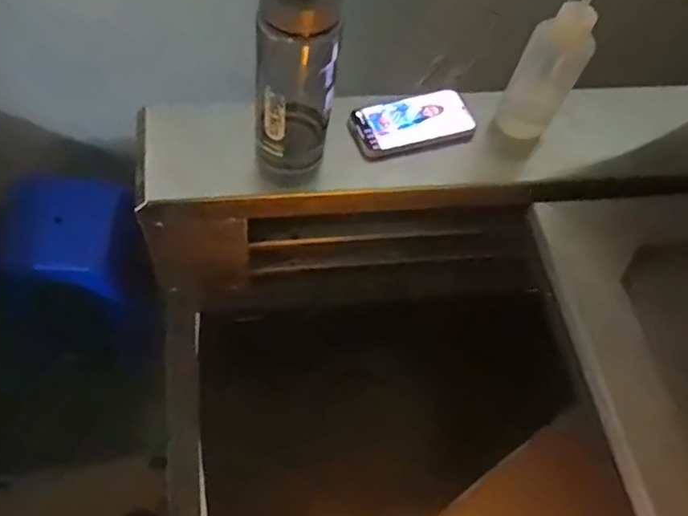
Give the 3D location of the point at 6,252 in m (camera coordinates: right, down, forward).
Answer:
(-1.012, -0.018, 1.687)

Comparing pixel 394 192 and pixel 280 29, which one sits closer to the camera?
pixel 280 29

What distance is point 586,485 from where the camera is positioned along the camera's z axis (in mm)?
789

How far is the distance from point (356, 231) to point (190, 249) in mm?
236

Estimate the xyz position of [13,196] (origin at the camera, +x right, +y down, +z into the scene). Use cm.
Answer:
(-98.3, -18.5, 168.0)

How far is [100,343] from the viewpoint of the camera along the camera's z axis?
1.80 m

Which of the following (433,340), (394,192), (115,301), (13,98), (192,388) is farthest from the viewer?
(115,301)

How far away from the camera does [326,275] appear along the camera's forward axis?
1062mm

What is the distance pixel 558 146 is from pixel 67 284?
1425mm

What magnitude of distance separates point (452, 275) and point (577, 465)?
36.8 cm

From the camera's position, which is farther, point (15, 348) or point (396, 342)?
point (15, 348)

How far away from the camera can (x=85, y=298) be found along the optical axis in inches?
70.06

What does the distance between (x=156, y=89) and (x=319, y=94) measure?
128.6cm

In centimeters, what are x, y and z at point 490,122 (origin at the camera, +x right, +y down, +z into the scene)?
(20.5, -19.2, 87.4)

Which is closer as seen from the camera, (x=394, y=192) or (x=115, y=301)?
(x=394, y=192)

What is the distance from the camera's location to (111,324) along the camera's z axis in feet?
5.92

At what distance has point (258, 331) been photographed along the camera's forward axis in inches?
41.63

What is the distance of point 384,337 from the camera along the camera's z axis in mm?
1100

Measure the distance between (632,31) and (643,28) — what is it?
0.02 m

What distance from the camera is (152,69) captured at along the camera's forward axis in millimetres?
1754

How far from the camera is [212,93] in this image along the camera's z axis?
1865 millimetres

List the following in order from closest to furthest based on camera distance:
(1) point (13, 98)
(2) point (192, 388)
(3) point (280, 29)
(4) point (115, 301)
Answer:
(3) point (280, 29)
(2) point (192, 388)
(1) point (13, 98)
(4) point (115, 301)

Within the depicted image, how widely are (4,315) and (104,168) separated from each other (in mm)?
542
